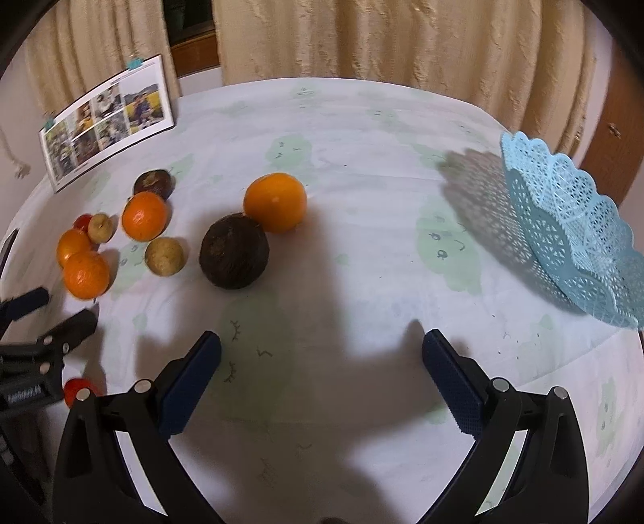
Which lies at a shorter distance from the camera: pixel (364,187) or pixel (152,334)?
pixel (152,334)
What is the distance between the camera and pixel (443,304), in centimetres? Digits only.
12.4
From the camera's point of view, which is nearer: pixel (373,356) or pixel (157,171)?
pixel (373,356)
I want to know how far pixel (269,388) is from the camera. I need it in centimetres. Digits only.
10.1
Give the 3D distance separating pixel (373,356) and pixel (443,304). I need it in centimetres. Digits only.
5.0
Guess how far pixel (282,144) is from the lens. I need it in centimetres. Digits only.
23.0
